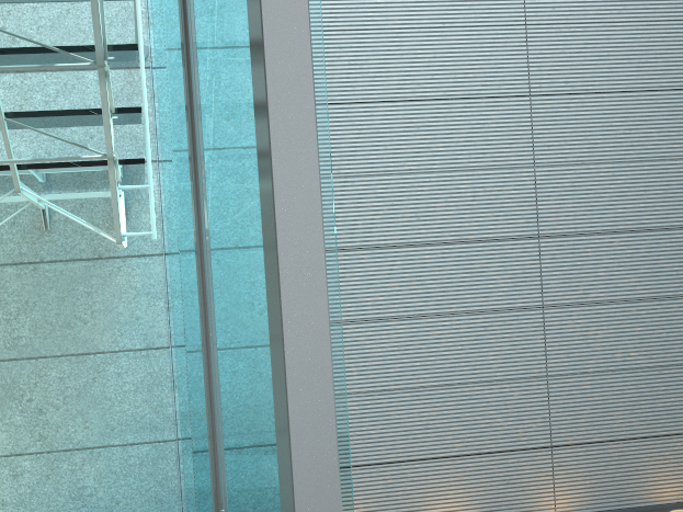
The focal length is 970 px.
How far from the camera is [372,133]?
420 centimetres

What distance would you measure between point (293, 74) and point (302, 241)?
0.32ft

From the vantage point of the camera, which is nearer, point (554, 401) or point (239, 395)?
point (239, 395)

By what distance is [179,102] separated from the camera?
1.80m

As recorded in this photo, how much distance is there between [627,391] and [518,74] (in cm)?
150

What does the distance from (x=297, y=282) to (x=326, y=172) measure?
1.86 m

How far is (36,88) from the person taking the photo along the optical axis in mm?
4074

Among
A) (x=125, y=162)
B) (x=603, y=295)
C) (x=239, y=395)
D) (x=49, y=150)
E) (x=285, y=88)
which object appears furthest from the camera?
(x=603, y=295)

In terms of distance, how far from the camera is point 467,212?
4266 mm

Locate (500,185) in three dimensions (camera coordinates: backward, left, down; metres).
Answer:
(-4.31, -0.69, -0.31)

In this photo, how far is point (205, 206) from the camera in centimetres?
122

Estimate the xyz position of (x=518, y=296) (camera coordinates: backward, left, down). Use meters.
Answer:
(-4.31, -0.77, 0.18)

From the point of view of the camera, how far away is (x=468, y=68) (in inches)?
169

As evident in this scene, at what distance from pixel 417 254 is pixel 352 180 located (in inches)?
16.9

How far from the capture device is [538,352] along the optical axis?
14.2ft

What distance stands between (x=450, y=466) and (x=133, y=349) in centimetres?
146

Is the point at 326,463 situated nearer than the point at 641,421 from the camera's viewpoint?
Yes

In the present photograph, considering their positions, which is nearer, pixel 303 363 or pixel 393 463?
pixel 303 363

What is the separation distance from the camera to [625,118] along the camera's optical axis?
4.42m

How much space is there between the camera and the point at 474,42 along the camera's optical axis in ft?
14.1

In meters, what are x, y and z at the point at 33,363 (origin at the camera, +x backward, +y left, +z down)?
(-4.05, 1.31, 0.45)

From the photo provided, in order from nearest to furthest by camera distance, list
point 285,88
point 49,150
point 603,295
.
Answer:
point 285,88
point 49,150
point 603,295

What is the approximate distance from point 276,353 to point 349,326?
358cm
